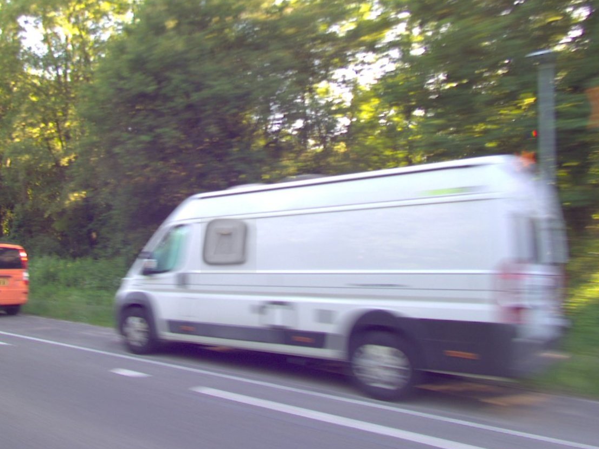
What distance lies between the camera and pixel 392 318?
5827mm

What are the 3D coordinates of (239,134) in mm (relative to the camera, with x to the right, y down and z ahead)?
(-1790, -2569, 15888)

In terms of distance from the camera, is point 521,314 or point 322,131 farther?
point 322,131

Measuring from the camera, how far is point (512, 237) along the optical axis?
5.37 metres

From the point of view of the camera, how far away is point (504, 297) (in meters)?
5.28

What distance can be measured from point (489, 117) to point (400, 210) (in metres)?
7.42

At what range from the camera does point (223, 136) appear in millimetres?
16668

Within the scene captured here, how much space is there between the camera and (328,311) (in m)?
6.19

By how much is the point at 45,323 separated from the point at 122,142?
6.16m

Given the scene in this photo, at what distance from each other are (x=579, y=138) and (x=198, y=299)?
841cm

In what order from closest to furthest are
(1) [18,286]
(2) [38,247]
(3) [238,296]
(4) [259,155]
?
(3) [238,296], (1) [18,286], (4) [259,155], (2) [38,247]

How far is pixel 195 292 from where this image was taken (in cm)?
738

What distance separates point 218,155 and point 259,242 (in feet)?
37.7

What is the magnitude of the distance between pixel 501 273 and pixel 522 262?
195 millimetres

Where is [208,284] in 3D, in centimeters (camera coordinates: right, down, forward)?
(-125, 80, 729)

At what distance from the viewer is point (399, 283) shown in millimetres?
5812

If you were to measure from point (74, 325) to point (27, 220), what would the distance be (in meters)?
23.5

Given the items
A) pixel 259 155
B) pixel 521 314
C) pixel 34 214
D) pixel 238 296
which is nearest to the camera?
pixel 521 314

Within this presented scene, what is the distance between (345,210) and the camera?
630cm

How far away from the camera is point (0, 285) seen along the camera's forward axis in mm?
12334

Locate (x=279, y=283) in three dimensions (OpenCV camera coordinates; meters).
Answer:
(-0.25, 0.70, 6.65)

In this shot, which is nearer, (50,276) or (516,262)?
(516,262)

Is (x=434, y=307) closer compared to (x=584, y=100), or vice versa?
(x=434, y=307)
